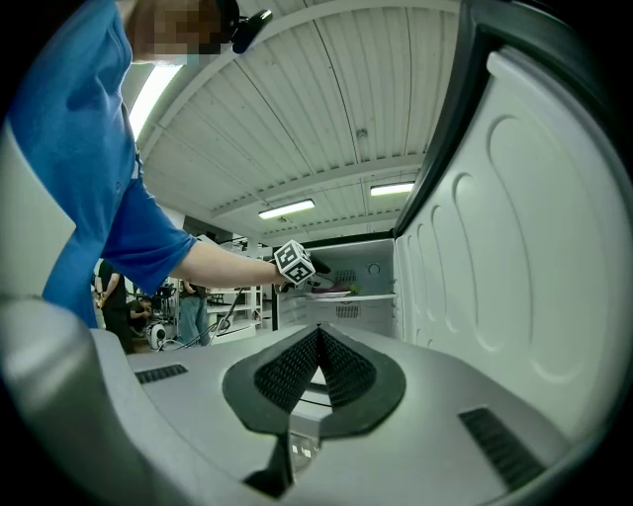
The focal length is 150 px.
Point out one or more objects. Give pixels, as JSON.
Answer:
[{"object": "fridge door", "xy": [514, 227]}, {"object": "eggplant", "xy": [332, 286]}]

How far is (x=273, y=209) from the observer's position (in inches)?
107.54

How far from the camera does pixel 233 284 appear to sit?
318 millimetres

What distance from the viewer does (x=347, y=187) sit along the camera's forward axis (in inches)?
106.27

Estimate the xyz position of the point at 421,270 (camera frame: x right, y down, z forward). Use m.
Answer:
(0.170, 0.034, 0.217)

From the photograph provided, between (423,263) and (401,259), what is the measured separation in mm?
91

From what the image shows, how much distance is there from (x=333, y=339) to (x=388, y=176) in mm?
2908

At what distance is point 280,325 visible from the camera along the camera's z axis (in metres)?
0.446

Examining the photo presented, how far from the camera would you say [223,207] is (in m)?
3.029

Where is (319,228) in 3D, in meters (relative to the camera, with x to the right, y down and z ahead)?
(0.039, -0.612, 4.286)

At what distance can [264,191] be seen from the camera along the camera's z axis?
2658 millimetres

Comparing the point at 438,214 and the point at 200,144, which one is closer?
the point at 438,214

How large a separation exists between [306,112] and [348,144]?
728 millimetres

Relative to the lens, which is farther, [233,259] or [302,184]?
[302,184]

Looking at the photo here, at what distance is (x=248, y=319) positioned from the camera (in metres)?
3.684

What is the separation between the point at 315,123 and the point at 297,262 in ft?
6.155

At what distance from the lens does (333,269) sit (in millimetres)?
626

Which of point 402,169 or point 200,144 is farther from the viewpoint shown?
point 402,169
